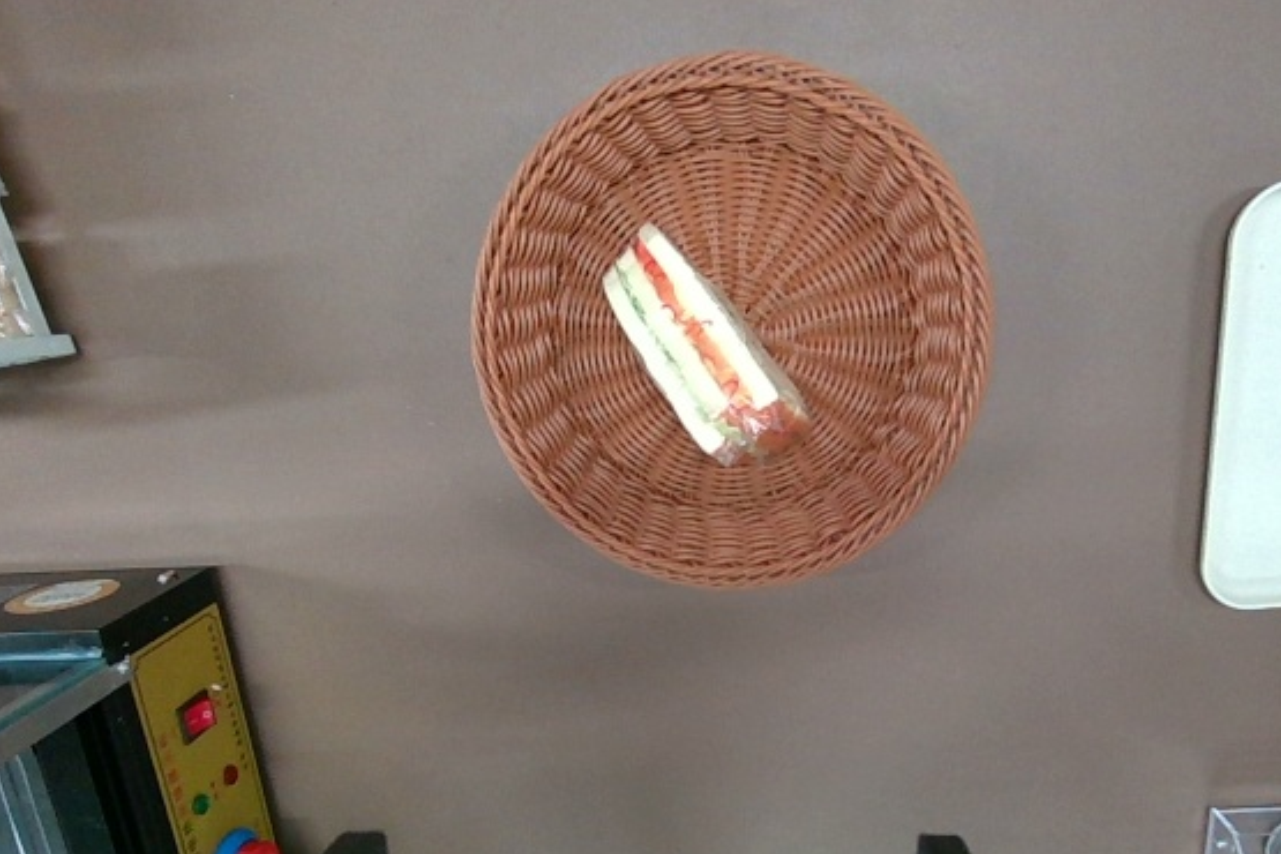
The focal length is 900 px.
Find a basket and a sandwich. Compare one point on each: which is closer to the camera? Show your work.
Basket: at (894, 455), depth ≈ 54.4 cm
Sandwich: at (702, 342), depth ≈ 46.2 cm
Comparison: 46.2 < 54.4
Answer: sandwich
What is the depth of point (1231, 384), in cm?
55.3
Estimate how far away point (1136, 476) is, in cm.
57.5
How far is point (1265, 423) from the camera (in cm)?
56.1
